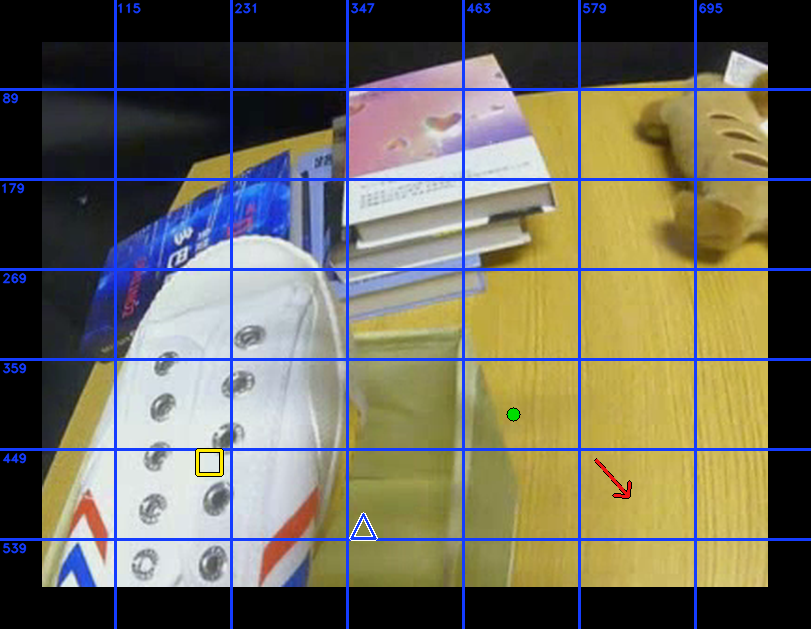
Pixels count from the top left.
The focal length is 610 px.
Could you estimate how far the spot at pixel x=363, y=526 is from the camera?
38.6 cm or so.

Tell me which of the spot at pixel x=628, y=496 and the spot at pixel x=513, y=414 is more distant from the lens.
The spot at pixel x=513, y=414, I'd say.

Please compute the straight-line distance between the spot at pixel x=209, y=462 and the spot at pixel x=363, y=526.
approx 26.8 cm

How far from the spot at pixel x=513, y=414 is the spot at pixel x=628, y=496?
About 11.0 cm.

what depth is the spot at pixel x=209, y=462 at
Roughly 14.6 cm.

